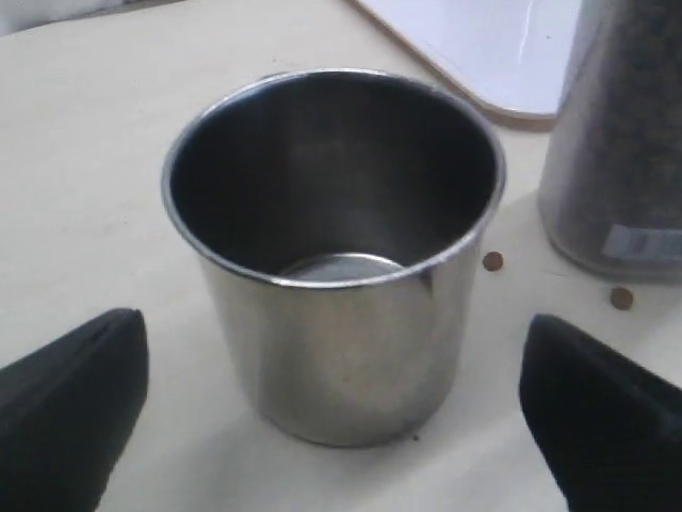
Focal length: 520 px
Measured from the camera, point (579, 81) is 17.3 centimeters away.
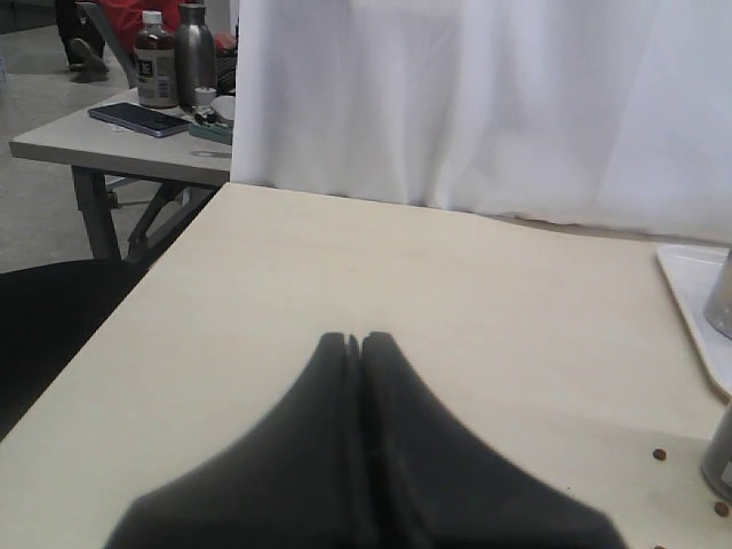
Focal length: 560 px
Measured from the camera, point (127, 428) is 35.7 centimeters away.
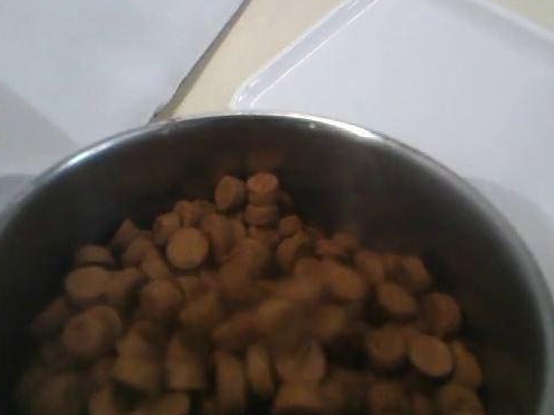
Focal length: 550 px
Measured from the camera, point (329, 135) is 10.6 centimeters away.
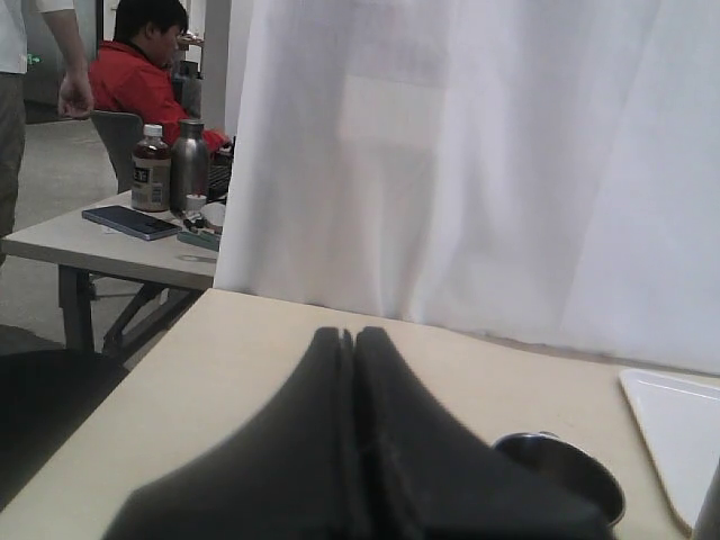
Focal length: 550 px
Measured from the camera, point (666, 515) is 44.1 centimeters away.
